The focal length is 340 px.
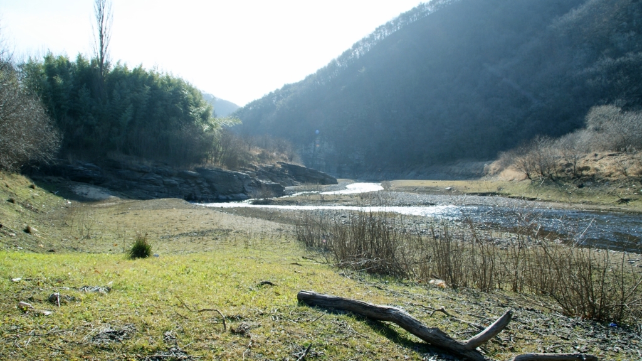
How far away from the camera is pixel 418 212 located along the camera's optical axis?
23.5 metres

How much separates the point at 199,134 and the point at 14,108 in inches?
873

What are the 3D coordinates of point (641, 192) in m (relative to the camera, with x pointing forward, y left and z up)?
(22.75, -21.24, -0.79)

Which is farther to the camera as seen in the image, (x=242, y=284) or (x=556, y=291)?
(x=556, y=291)

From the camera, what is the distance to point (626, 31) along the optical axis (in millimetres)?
66062

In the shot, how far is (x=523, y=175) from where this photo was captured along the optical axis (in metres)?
34.9

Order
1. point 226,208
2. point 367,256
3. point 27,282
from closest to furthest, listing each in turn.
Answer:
1. point 27,282
2. point 367,256
3. point 226,208

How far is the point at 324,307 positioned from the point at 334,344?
3.23ft

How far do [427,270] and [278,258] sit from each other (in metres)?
4.15

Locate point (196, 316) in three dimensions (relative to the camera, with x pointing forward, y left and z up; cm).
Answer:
(414, 150, -163)

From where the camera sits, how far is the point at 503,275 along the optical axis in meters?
7.98

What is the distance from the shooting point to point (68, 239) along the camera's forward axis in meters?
11.4

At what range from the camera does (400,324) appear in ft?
14.1

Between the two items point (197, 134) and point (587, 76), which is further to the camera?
point (587, 76)

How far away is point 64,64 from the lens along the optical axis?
33812 mm

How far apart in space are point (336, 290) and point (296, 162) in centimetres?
6277

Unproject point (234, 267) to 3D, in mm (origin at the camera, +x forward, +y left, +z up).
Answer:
(7059, 1784, -1791)

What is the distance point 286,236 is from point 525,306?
963 cm

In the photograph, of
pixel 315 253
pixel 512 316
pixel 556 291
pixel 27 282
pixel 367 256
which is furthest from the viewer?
pixel 315 253

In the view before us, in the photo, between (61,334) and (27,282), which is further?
(27,282)

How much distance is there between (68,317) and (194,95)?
4287cm

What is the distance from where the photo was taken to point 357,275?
8.26 m

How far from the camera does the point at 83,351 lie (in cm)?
320
